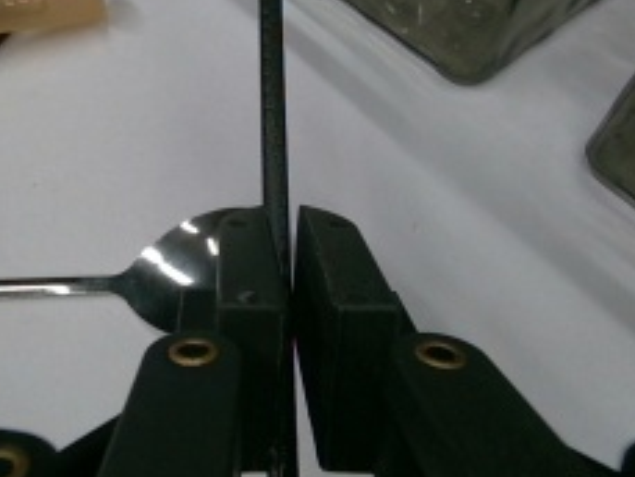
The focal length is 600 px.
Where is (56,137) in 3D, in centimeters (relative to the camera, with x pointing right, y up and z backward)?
(-9.0, 3.5, -19.5)

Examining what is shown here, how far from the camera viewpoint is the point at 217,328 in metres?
0.07

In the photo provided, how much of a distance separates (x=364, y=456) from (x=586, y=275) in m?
0.12

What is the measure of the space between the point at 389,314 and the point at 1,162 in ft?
0.55

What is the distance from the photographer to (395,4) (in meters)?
0.20

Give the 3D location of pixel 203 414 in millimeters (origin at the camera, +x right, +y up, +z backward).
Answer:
(-11, -17, -59)

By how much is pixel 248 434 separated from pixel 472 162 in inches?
5.31

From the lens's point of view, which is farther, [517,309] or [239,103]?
[239,103]

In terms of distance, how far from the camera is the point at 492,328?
0.17 metres

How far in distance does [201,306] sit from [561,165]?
141 mm

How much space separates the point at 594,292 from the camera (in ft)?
0.56

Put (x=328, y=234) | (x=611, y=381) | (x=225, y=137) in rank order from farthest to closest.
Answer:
(x=225, y=137) → (x=611, y=381) → (x=328, y=234)

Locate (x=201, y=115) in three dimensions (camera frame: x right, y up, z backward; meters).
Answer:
(-0.040, 0.042, -0.200)

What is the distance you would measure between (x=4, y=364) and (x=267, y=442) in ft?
0.37

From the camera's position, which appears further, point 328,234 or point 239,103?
point 239,103

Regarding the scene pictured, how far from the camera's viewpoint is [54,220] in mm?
180

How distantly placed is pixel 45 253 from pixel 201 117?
68 mm

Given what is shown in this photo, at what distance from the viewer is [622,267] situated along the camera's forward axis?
0.576 feet

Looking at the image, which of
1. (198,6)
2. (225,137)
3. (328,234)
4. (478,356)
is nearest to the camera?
(478,356)

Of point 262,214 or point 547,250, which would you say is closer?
point 262,214

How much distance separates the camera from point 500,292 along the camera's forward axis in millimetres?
171

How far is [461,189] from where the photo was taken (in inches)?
7.32

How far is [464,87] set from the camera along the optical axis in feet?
0.67
